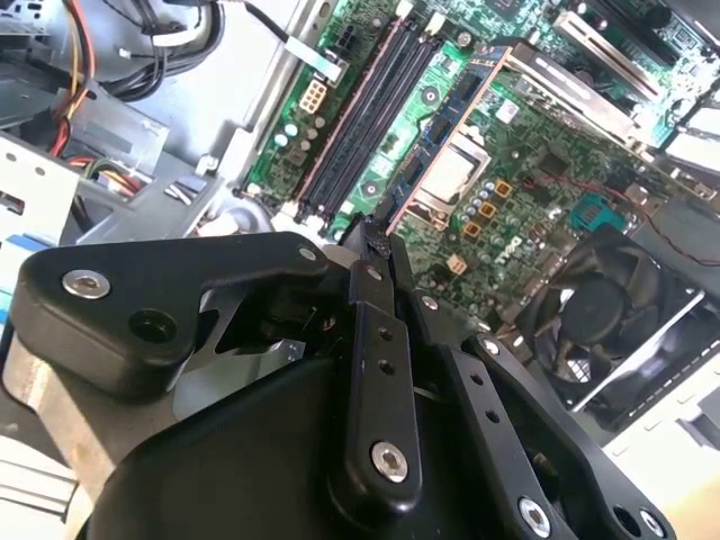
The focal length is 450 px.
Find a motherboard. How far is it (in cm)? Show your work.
Location: (498, 128)
Opposite edges: (330, 21), (643, 214)
Apparent size = sqrt((643 - 330)**2 + (214 - 21)**2) = 368 px
Real size ~ 24.2 cm
Depth = focal length * real size / apparent size = 450 * 24.2 / 368 = 29.6 cm
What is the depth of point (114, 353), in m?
0.063
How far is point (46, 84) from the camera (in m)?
0.256
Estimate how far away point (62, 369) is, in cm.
6.6
